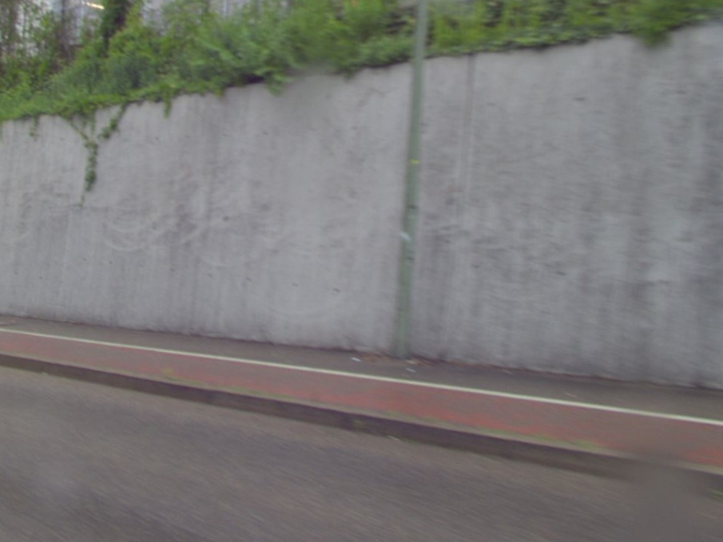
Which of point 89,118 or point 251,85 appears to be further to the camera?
point 89,118

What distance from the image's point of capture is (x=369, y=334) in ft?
31.3

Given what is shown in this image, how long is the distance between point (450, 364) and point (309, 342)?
191 centimetres

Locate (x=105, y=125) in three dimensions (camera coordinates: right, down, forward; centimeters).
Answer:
(-427, -236, 1281)

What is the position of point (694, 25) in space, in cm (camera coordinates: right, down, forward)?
(307, -225, 787)

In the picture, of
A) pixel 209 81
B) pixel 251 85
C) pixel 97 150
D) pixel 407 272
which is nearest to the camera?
pixel 407 272

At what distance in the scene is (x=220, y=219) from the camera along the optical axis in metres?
11.1

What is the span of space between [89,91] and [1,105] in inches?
123

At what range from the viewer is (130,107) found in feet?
41.0

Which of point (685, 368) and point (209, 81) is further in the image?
point (209, 81)

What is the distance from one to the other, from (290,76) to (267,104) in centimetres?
55

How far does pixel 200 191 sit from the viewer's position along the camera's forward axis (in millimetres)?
11411

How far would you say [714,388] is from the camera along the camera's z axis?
7.57m

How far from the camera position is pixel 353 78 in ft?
32.6

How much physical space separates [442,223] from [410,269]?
25.1 inches

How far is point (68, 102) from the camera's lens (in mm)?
13317

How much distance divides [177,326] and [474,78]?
5414 mm

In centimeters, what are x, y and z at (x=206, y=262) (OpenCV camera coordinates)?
(-222, -12, 1119)

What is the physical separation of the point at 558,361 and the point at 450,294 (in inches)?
53.0

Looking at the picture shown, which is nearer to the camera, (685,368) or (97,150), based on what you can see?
(685,368)

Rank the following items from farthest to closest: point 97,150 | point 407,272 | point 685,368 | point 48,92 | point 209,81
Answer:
point 48,92
point 97,150
point 209,81
point 407,272
point 685,368

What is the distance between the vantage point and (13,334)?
39.4 ft

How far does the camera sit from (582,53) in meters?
8.43
